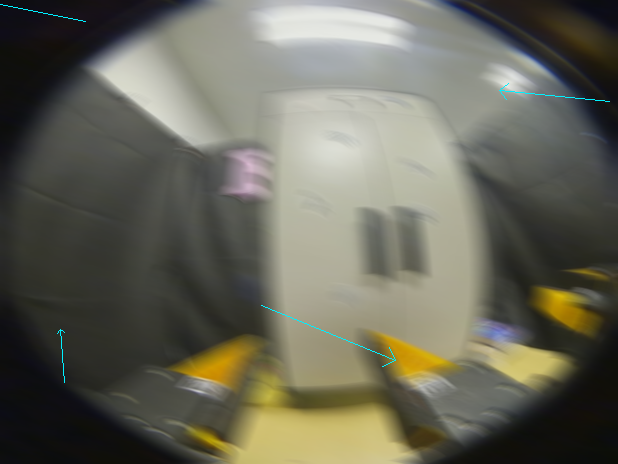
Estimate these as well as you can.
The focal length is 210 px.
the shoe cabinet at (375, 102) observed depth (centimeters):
52
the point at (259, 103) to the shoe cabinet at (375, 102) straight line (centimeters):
232
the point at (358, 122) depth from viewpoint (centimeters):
51
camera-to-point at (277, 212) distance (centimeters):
48
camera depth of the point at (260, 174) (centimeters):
104
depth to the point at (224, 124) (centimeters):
244
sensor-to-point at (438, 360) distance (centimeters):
8
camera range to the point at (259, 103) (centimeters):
213
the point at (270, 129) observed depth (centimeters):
54
